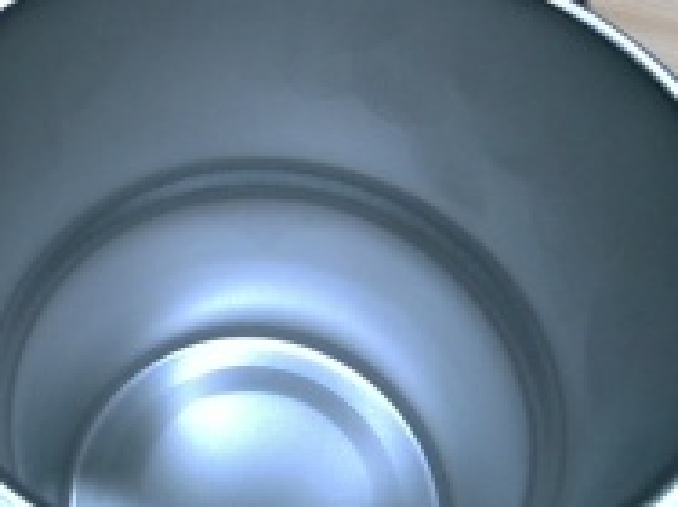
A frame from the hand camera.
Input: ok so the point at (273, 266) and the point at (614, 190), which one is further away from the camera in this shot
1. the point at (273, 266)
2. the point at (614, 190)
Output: 1. the point at (273, 266)
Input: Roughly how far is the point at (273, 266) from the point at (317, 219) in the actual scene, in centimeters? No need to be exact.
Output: 1 centimeter.
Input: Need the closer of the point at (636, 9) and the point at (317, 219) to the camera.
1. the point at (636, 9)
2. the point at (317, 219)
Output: 2. the point at (317, 219)
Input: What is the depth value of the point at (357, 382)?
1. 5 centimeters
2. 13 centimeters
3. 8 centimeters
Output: 2. 13 centimeters
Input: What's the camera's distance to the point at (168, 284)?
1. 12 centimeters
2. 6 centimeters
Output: 1. 12 centimeters
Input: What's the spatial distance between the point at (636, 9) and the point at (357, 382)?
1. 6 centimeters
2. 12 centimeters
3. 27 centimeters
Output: 3. 27 centimeters
